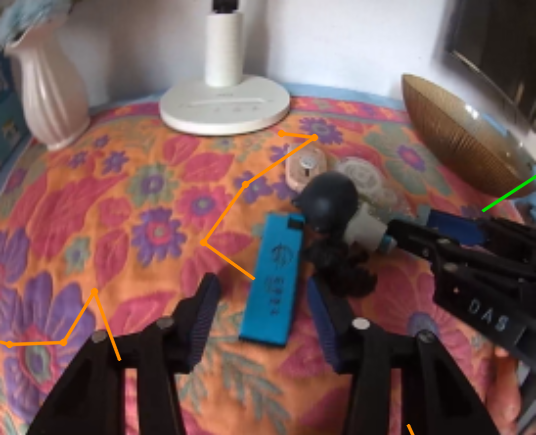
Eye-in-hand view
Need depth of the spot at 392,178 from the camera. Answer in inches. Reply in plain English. Looks like 7.9 inches.
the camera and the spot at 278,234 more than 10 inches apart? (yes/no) No
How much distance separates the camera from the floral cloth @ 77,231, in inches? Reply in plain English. Close to 5.1 inches.
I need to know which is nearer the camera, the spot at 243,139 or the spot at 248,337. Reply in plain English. The spot at 248,337 is nearer the lens.
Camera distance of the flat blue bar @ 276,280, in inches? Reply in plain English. 4.7 inches, roughly.
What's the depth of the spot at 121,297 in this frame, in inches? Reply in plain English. Estimated at 4.3 inches.
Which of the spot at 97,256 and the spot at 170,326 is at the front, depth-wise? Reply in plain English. The closer one is the spot at 170,326.
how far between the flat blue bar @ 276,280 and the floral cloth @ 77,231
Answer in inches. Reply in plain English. Around 5.9 inches, point to point.
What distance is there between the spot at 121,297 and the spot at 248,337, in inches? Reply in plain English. My estimate is 3.0 inches.
